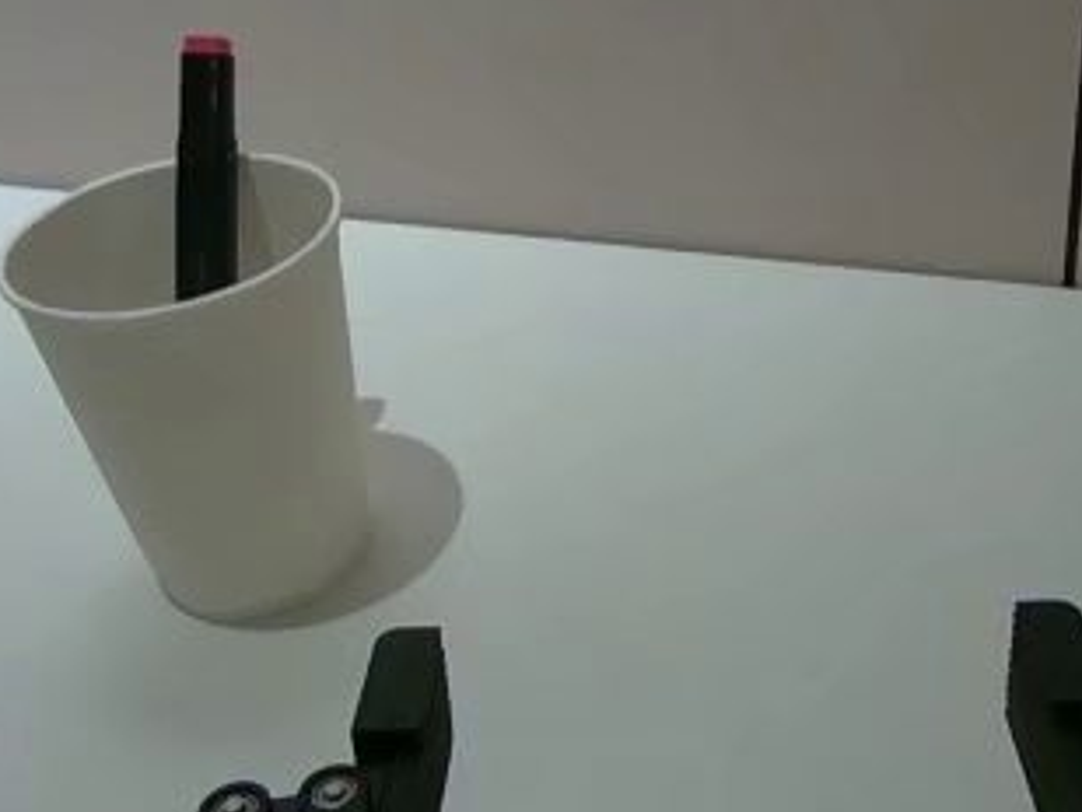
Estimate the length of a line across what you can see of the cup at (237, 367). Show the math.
True size: about 13.2 cm
Edge pixels: (131, 169), (344, 567)
Size in pixels = sqrt((344 - 131)^2 + (567 - 169)^2) = 451 px
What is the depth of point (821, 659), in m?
0.379
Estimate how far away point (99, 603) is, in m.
0.411
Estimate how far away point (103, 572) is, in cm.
42.3
